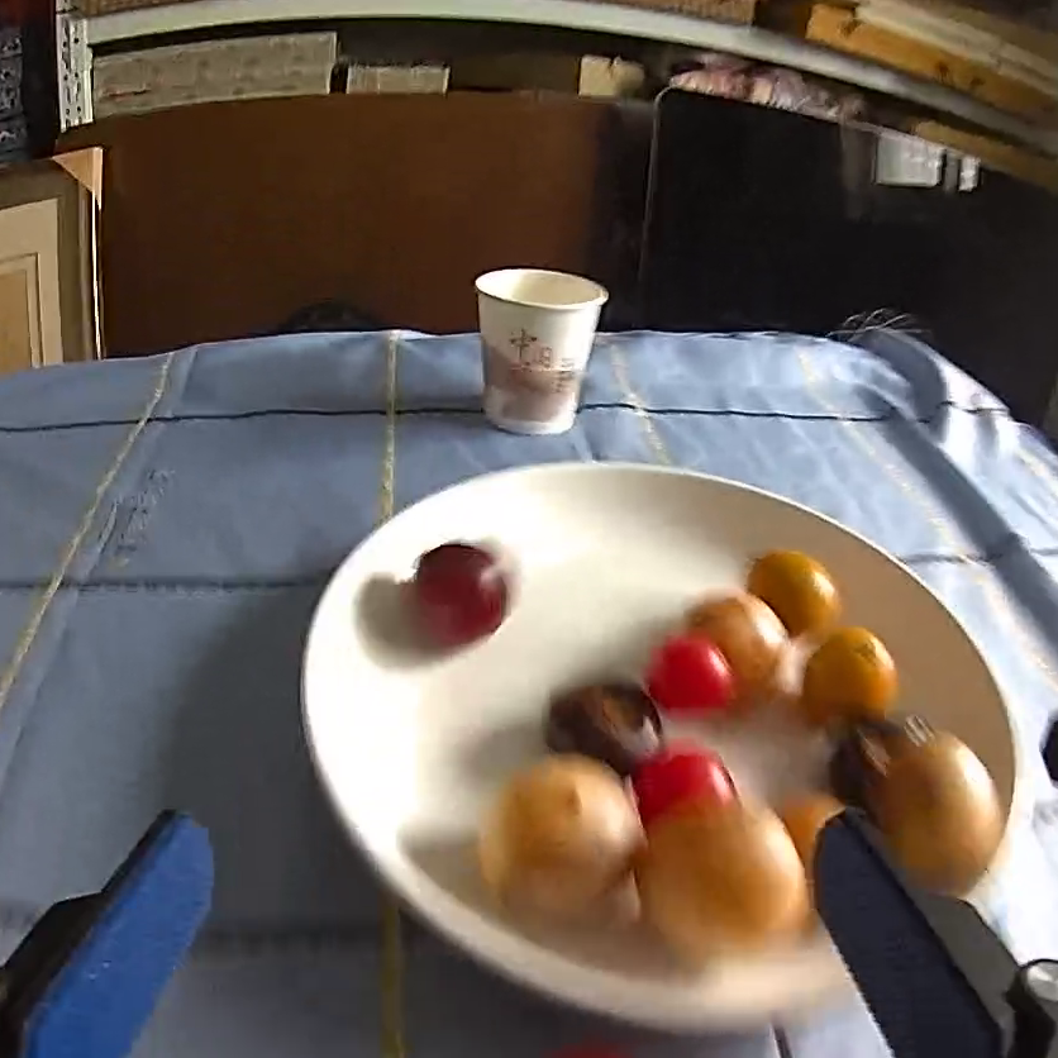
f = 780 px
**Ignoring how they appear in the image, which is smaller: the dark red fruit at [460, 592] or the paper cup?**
the dark red fruit

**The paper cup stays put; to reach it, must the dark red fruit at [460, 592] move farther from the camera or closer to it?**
farther

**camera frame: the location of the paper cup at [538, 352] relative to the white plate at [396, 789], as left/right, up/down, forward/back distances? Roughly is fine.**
right 5 centimetres, up 20 centimetres, forward 18 centimetres

